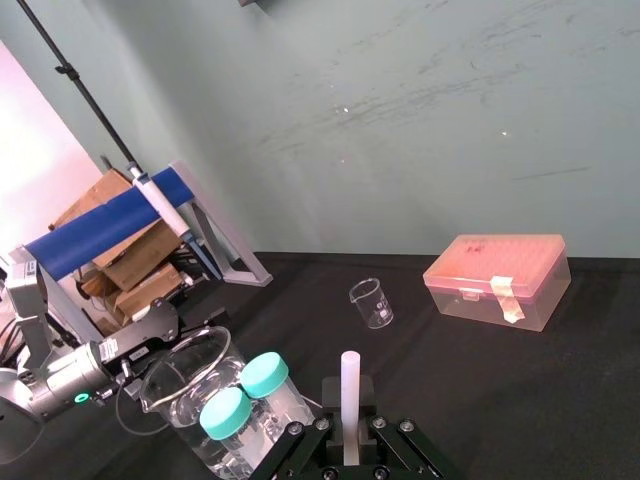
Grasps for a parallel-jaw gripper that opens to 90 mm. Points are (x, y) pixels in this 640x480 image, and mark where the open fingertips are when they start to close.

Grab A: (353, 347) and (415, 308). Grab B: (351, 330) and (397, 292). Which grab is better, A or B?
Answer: B

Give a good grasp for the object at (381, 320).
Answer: [[347, 330], [406, 295]]

